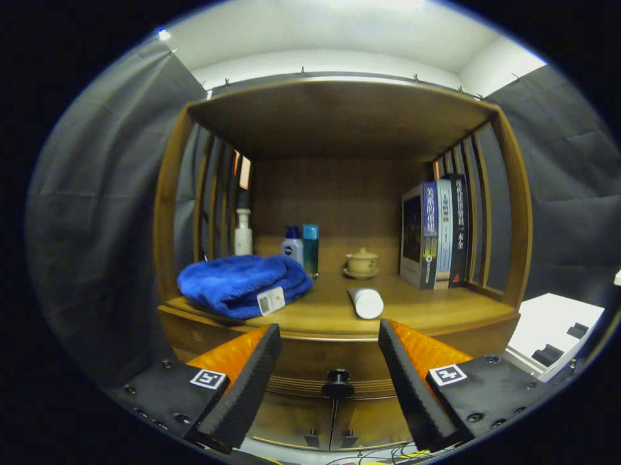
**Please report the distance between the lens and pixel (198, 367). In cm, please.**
7.0 centimeters

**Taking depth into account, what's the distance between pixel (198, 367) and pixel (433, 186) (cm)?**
48.3 centimeters

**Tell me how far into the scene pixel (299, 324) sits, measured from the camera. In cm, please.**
26.0 centimeters

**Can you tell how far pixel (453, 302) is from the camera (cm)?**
28.9 centimeters

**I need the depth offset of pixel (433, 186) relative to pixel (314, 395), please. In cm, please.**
15.7 centimeters

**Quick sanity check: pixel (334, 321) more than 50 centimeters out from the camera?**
no

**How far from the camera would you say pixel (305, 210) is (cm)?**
61.3 centimeters

